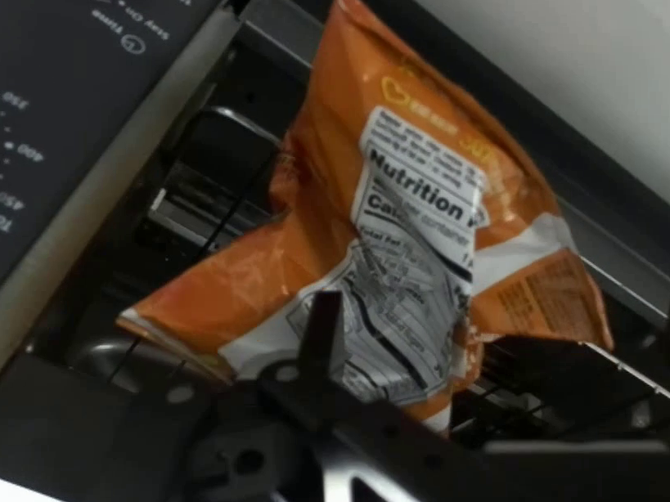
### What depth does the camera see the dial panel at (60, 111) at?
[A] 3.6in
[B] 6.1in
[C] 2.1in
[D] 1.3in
B

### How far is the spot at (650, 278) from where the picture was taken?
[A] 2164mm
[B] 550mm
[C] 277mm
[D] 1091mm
C

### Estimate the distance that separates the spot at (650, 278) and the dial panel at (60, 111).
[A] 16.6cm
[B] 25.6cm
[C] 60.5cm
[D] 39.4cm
B

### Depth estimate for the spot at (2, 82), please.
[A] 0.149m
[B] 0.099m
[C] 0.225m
A

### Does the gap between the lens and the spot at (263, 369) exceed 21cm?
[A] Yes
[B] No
B

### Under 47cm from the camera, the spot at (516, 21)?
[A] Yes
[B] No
A

